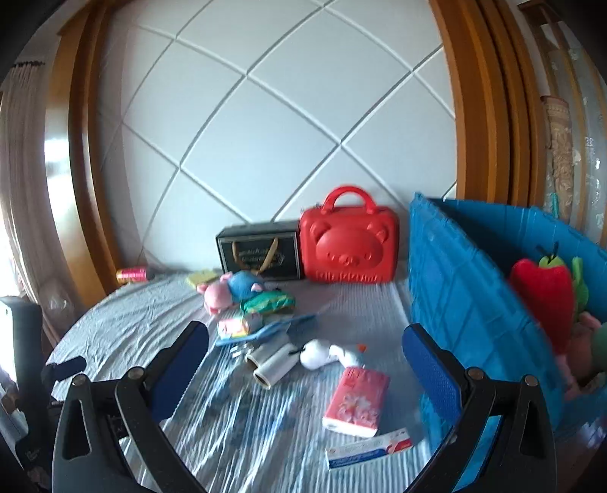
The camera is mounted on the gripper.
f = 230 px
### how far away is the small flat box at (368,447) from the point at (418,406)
13.1 centimetres.

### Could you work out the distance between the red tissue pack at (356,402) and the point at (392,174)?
71.9 centimetres.

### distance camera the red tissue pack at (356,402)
30.5 centimetres.

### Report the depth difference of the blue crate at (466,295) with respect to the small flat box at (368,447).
-7.4 centimetres.

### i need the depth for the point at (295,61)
59.0 centimetres.

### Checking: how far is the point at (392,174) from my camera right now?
74.7 centimetres.

